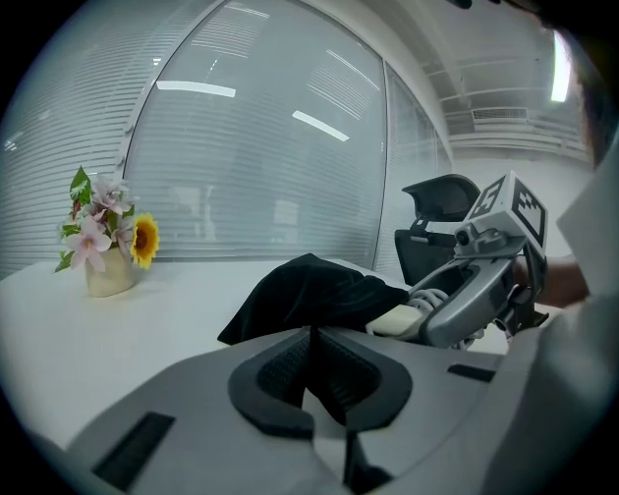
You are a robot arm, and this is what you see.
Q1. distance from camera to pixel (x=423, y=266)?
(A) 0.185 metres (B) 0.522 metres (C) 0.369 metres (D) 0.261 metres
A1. (B)

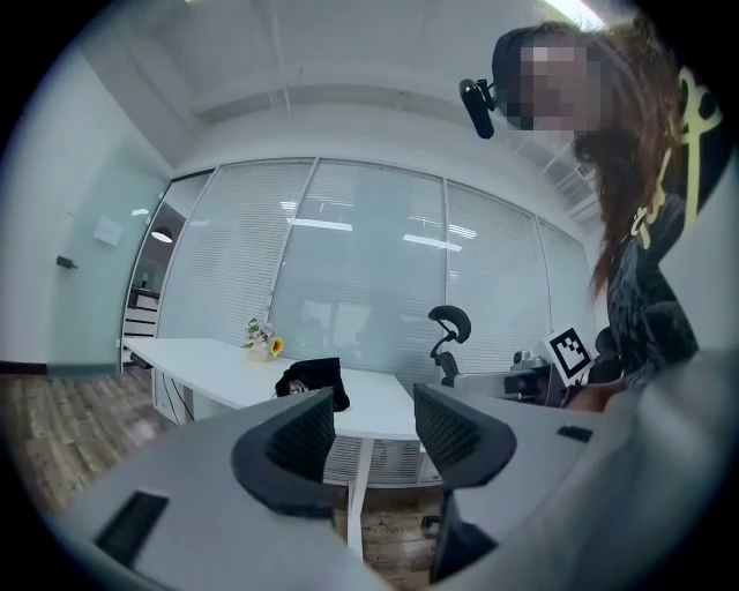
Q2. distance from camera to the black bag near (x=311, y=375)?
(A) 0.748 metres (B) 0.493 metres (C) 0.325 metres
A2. (B)

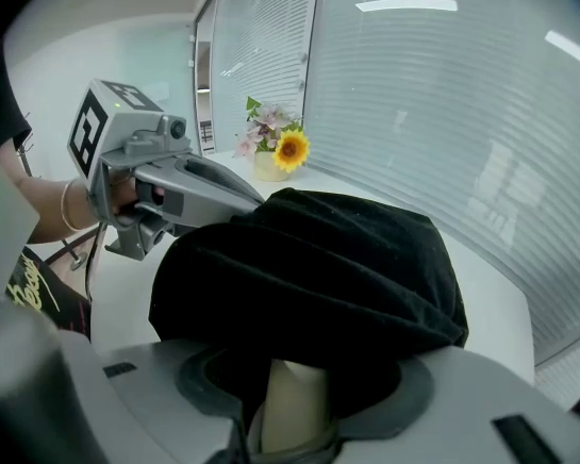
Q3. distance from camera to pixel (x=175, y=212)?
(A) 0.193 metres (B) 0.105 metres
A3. (B)

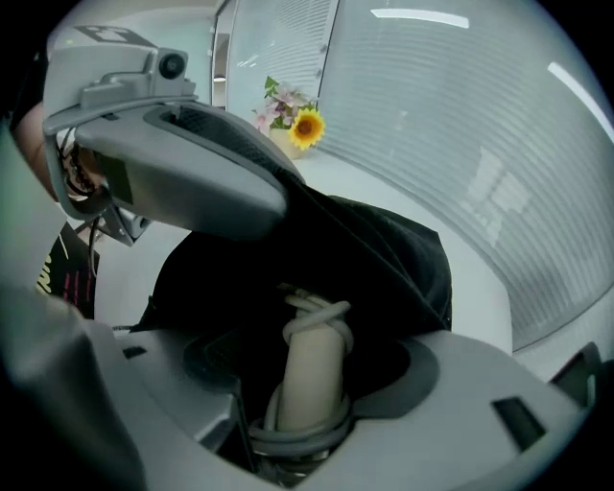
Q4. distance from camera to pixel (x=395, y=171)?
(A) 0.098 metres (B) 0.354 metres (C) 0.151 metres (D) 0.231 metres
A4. (B)

